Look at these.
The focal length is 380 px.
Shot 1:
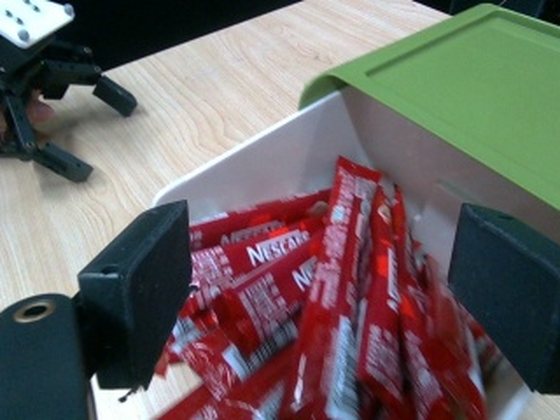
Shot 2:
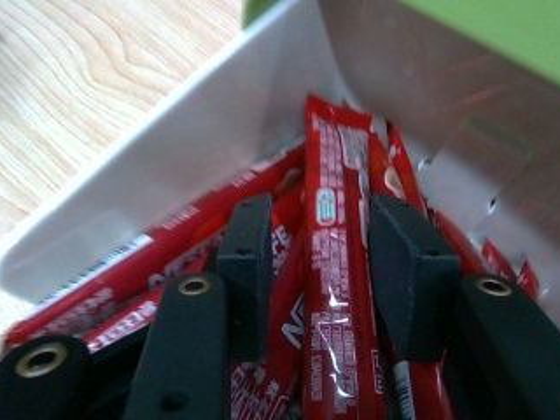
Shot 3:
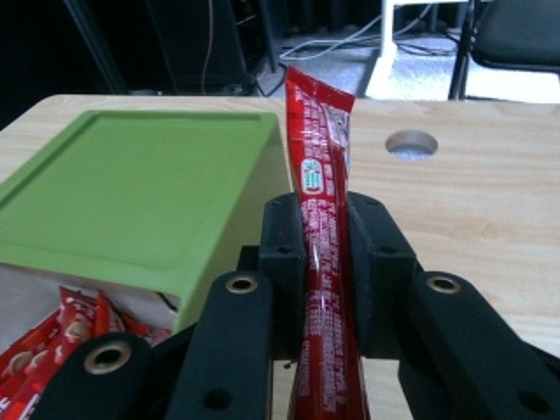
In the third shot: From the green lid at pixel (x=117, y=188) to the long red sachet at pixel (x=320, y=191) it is 128mm.
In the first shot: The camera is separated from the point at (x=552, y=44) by 195mm.
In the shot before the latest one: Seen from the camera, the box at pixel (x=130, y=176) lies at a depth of 96mm.
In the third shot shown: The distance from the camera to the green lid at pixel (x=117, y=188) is 193mm.
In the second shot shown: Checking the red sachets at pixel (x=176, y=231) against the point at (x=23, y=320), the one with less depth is the point at (x=23, y=320).
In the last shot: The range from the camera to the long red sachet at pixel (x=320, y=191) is 105mm.
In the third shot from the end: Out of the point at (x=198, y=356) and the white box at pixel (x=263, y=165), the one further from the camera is the white box at pixel (x=263, y=165).
